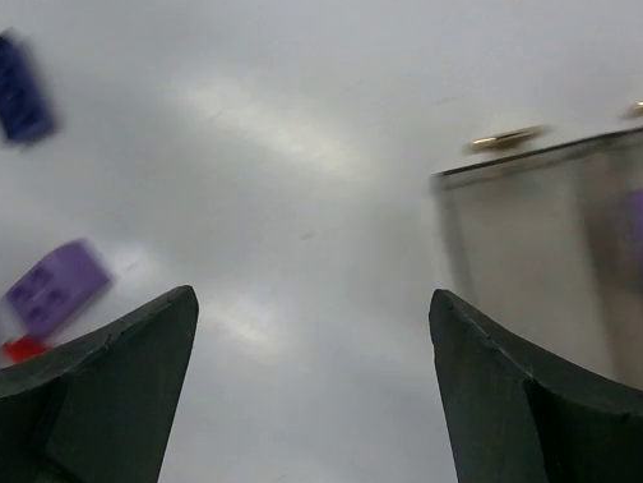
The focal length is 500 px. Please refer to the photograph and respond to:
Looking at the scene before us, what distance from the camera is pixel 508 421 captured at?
8.2 centimetres

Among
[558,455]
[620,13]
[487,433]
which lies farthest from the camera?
[620,13]

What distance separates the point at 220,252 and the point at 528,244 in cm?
17.8

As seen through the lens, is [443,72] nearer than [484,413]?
No

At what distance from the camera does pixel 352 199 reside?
29.0 cm

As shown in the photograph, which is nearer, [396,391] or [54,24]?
[396,391]

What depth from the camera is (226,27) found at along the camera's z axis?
0.980 ft

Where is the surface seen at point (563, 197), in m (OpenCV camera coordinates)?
(0.134, -0.024, 0.275)

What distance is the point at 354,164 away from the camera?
29.0cm

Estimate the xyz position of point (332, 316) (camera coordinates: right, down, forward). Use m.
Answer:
(0.006, 0.043, 0.293)

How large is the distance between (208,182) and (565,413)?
0.26 meters

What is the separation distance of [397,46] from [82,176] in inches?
8.14

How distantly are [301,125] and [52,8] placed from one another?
0.18 metres

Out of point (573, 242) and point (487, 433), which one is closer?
point (487, 433)

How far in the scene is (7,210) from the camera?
31.9 centimetres

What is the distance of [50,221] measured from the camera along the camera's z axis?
315 mm

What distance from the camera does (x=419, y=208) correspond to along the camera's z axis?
0.28 metres

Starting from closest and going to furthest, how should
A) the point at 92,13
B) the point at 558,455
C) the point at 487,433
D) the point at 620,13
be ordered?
1. the point at 558,455
2. the point at 487,433
3. the point at 620,13
4. the point at 92,13

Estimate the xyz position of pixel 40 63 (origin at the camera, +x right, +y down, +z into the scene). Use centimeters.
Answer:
(-17.7, -11.2, 31.5)

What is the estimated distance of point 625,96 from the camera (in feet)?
0.89

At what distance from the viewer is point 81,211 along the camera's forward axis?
0.31 meters

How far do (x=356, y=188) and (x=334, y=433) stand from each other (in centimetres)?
14.3

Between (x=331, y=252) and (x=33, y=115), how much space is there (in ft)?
0.66
